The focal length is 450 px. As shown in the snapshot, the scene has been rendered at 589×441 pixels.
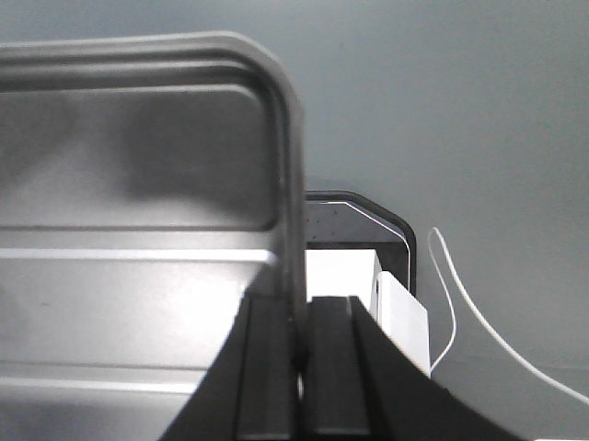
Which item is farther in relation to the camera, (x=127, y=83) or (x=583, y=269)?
(x=583, y=269)

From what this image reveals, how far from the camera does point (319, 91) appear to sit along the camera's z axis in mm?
965

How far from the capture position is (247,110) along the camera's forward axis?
4.67 inches

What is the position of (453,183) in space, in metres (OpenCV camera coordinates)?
(0.368, -0.052, 1.052)

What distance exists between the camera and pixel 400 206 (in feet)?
3.572

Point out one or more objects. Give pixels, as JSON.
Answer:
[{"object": "white cable", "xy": [480, 321]}]

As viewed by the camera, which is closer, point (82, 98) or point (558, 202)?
point (82, 98)

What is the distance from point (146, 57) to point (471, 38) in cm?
90.8

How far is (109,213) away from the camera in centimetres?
12.2

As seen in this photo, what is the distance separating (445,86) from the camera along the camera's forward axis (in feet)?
2.897

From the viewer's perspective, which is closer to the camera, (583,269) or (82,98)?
(82,98)

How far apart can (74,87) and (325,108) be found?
89.9 cm

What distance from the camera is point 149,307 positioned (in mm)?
137

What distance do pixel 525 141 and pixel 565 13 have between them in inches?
11.13

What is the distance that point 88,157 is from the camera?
124 millimetres

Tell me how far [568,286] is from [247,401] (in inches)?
47.63

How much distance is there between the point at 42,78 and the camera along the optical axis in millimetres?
118

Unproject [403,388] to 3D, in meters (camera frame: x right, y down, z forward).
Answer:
(0.019, 0.032, 0.080)
